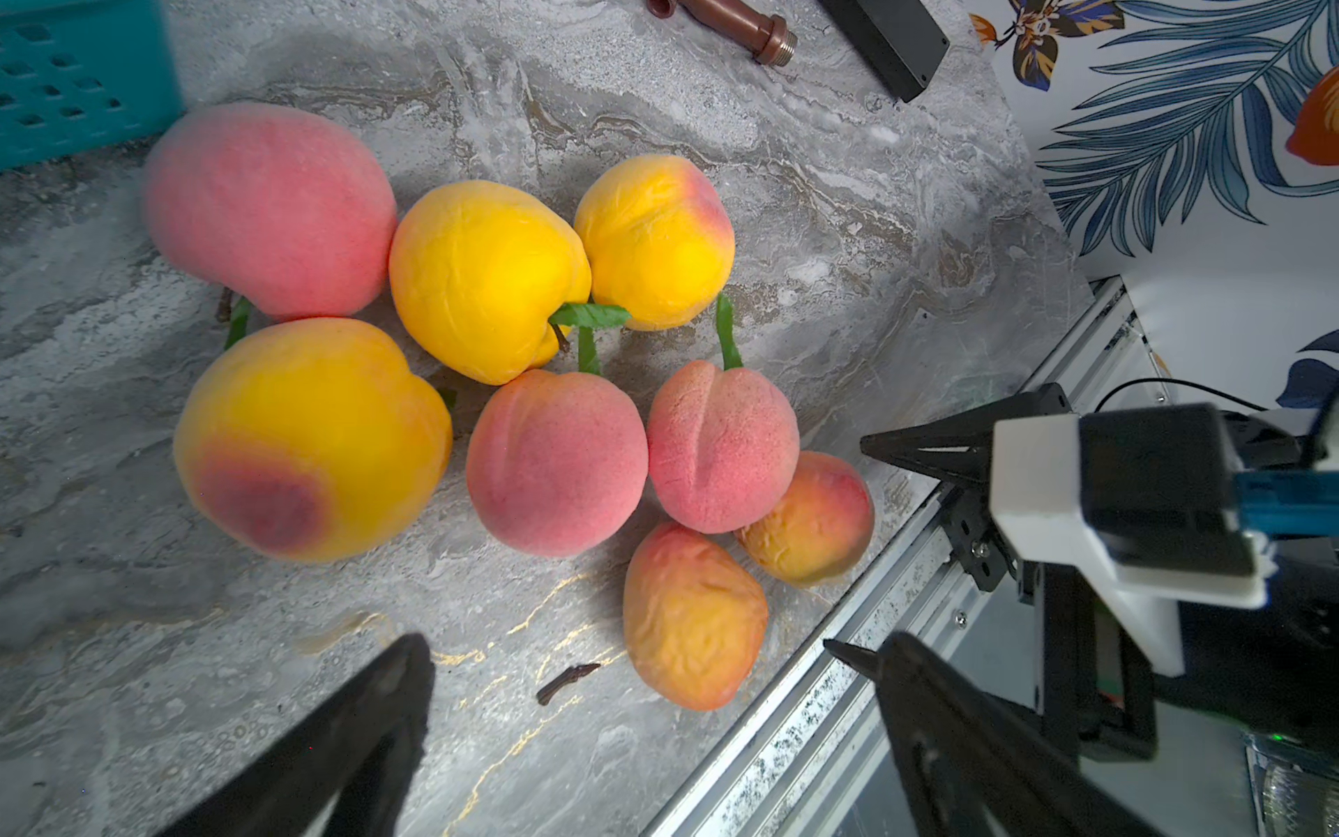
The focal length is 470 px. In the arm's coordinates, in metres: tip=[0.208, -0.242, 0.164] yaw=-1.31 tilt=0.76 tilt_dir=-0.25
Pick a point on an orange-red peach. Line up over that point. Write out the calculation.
Orange-red peach: at (694, 605)
Where the gripper would land: (530, 558)
Offset right in the image: about 0.060 m
Offset up in the image: about -0.015 m
Image right, in the arm's axes = (cos(yaw), sin(yaw)) = (cos(-1.31), sin(-1.31)) = (0.258, -0.966)
Image up, in the arm's axes = (-sin(yaw), cos(yaw)) = (0.966, 0.258)
Move = offset right * image right + offset up * image up = 0.060 * (0.258, -0.966) + (-0.015) * (0.966, 0.258) = (0.001, -0.062) m
New position = tip + move = (0.208, -0.242) + (0.001, -0.062) = (0.209, -0.304) m
Distance to move = sqrt(0.001^2 + (-0.062)^2) = 0.062 m
Lined up to begin with (within 0.02 m)? 0.062 >= 0.02, so no
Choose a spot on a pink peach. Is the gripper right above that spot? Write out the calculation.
Pink peach: at (722, 431)
Where the gripper would land: (530, 558)
Offset right in the image: about 0.066 m
Offset up in the image: about 0.055 m
Image right, in the arm's axes = (cos(yaw), sin(yaw)) = (cos(-1.31), sin(-1.31)) = (0.258, -0.966)
Image up, in the arm's axes = (-sin(yaw), cos(yaw)) = (0.966, 0.258)
Move = offset right * image right + offset up * image up = 0.066 * (0.258, -0.966) + 0.055 * (0.966, 0.258) = (0.070, -0.050) m
New position = tip + move = (0.208, -0.242) + (0.070, -0.050) = (0.278, -0.292) m
Distance to move = sqrt(0.070^2 + (-0.050)^2) = 0.086 m
Lined up (within 0.02 m)? 0.086 >= 0.02, so no
